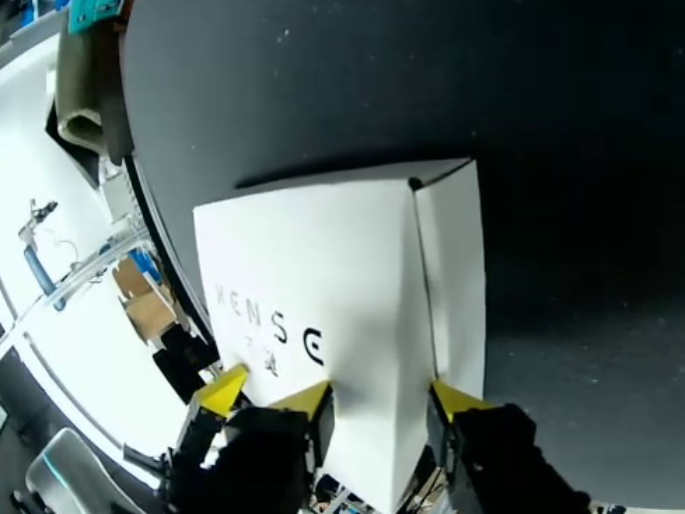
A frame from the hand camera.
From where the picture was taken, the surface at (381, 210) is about 0.081m away.
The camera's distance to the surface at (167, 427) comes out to 2.568m.
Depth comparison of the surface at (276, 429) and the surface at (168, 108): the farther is the surface at (168, 108).
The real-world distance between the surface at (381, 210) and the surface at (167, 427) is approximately 3.815m.
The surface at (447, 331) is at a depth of 0.094m.
